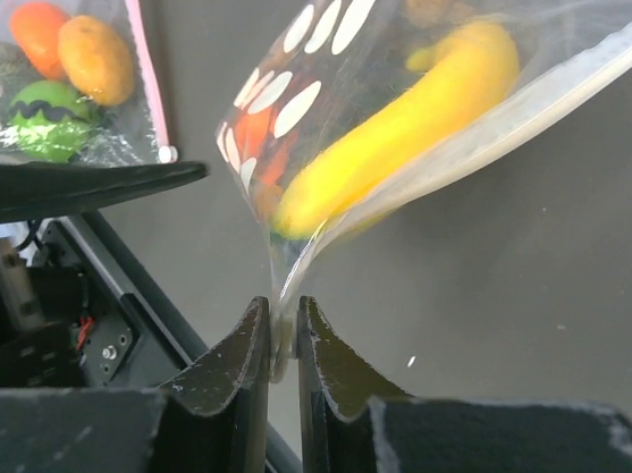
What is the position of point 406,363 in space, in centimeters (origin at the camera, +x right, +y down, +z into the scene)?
(6.0, 8.4, 29.3)

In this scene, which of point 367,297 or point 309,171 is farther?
point 367,297

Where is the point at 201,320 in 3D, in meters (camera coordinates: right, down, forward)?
(-0.102, 0.074, 0.389)

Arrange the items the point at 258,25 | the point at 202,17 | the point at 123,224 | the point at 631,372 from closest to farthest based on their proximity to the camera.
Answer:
the point at 631,372 < the point at 258,25 < the point at 202,17 < the point at 123,224

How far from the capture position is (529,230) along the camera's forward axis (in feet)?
0.86

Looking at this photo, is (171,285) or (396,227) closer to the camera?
(396,227)

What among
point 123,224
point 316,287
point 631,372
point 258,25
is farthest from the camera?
point 123,224

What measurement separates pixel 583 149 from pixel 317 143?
170mm

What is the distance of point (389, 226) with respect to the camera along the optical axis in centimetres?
30.5

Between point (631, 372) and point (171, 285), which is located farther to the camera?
point (171, 285)

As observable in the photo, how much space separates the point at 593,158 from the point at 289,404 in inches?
10.19

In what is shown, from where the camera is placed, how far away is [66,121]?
1.336ft

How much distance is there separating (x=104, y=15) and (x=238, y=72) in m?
0.17

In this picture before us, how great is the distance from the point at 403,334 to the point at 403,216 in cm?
7.8

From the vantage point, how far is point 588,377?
242 millimetres

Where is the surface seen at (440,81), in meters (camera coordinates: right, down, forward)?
(0.045, -0.056, 0.161)

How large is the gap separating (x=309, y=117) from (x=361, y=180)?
0.128 ft

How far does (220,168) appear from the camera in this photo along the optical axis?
1.265 ft

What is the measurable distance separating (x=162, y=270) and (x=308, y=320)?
1.094 ft

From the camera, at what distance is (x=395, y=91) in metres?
0.17

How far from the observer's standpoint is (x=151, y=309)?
0.43 metres

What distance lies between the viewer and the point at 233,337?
0.10m

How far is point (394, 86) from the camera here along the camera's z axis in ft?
0.54
